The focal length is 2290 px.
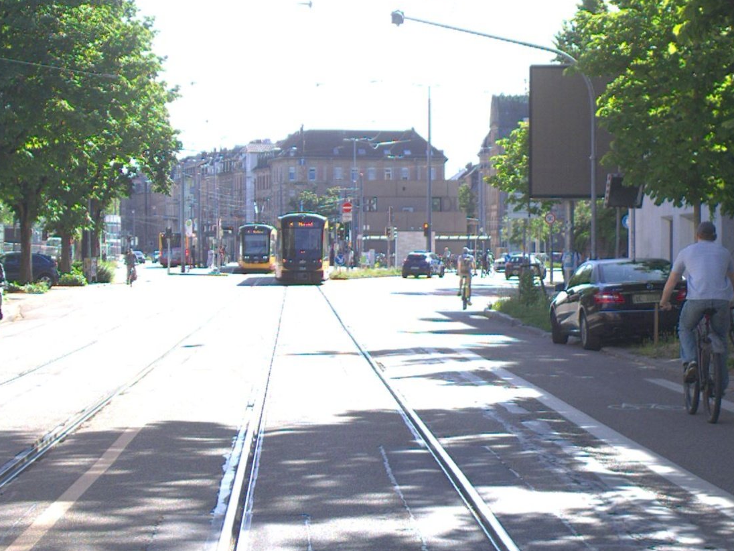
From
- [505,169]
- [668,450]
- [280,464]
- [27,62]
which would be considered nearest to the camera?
[280,464]

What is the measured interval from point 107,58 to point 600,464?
61.6 m

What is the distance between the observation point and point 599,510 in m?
13.6

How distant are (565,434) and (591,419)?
6.38 feet

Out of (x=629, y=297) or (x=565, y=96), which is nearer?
(x=629, y=297)

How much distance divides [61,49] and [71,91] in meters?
1.30

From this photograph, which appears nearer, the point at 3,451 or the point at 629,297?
the point at 3,451

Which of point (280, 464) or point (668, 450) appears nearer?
point (280, 464)

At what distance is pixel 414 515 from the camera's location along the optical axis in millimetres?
13469

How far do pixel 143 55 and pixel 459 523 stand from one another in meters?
61.0

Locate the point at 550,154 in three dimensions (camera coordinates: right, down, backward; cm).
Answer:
(425, -278, -5325)

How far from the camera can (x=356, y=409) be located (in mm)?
22150

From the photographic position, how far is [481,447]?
17.8m

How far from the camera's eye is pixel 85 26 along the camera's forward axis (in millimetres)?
69603

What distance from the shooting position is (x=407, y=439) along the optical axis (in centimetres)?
1869

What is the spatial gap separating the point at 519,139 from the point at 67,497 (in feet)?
154

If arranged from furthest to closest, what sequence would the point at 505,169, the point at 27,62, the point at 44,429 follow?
the point at 27,62 > the point at 505,169 > the point at 44,429

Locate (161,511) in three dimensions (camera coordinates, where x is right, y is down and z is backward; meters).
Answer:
(-1.20, 1.37, -13.43)

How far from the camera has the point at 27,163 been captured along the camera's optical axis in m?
71.9

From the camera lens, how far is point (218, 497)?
14.3m

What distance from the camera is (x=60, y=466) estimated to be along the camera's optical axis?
1621 cm

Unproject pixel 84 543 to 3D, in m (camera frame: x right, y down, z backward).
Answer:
(-1.47, 1.38, -11.91)

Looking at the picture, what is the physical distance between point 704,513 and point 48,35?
57709 mm
